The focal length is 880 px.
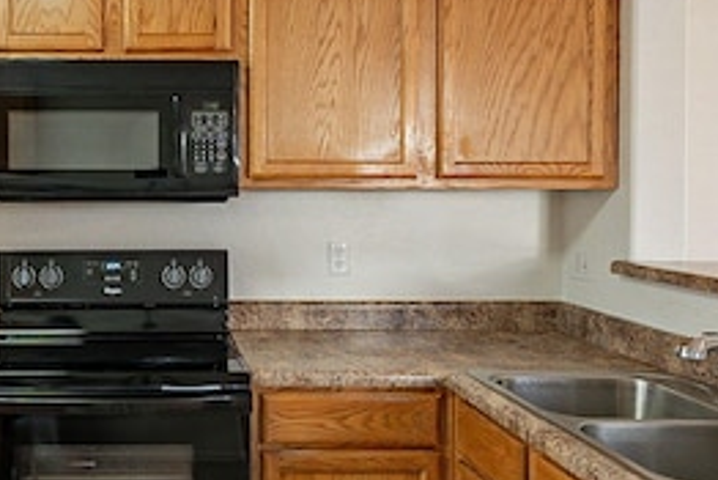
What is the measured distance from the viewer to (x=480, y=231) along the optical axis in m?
3.28

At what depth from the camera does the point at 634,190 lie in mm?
2912

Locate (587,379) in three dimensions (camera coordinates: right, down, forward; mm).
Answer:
(577, 363, 2541)

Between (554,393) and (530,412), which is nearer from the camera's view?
(530,412)

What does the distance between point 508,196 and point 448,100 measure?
0.57 metres

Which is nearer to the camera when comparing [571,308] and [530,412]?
[530,412]

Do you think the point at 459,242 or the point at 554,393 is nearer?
the point at 554,393

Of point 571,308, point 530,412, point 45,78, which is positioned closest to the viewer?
point 530,412

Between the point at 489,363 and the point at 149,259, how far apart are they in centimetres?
106

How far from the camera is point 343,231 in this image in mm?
3155

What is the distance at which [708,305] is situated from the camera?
101 inches

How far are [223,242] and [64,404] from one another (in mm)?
981

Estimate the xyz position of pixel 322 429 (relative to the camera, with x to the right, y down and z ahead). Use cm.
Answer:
(-11, 51, 246)

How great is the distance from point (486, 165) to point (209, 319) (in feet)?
3.25

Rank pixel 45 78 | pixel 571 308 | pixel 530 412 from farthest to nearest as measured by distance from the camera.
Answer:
1. pixel 571 308
2. pixel 45 78
3. pixel 530 412

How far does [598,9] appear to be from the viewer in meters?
2.90

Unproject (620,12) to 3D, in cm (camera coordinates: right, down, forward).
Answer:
(78, -71, 294)

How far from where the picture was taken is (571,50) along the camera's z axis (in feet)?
9.53

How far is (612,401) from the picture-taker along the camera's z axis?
2549 mm

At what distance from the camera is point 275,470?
8.00ft

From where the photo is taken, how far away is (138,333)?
8.94 ft

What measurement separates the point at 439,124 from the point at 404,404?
887 mm

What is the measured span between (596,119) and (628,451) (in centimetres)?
116
